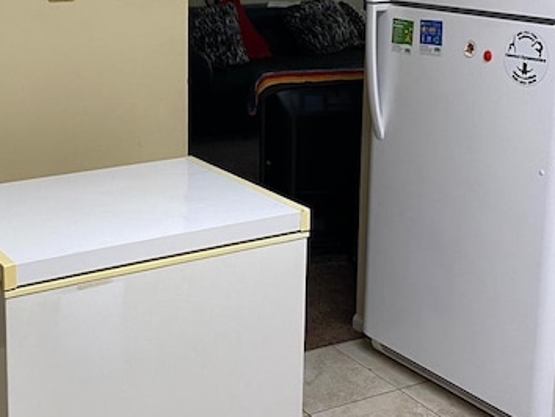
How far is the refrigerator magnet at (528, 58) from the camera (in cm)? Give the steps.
Edge pixels: (526, 30), (526, 87)
Real span ~ 14.8 cm
Span in pixels = 87 - 30 = 57 px
Focal length ~ 1000 px
Distance from the camera = focal length * real span / span in pixels = 1000 * 14.8 / 57 = 259.6 cm
